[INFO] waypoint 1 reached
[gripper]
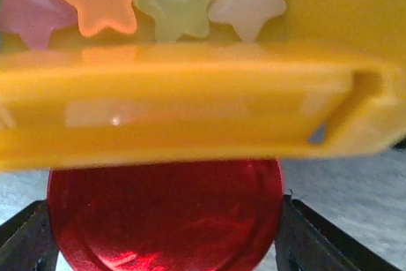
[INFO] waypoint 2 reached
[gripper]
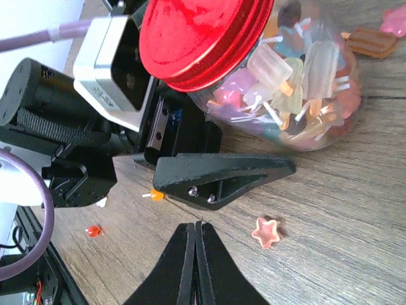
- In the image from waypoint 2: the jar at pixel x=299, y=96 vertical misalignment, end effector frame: 40 mm up.
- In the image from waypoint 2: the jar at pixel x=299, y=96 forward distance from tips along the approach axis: 47 mm.
